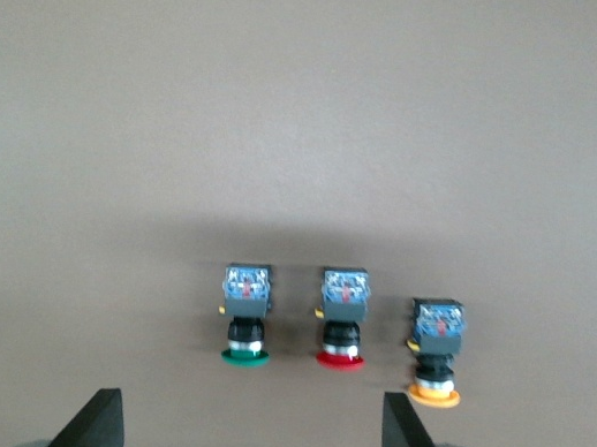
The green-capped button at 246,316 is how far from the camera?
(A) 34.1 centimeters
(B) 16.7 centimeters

(A)

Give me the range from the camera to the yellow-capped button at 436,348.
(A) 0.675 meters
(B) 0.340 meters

(B)

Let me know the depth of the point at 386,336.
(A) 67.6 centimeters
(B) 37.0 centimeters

(B)

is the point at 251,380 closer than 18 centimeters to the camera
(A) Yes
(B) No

(B)

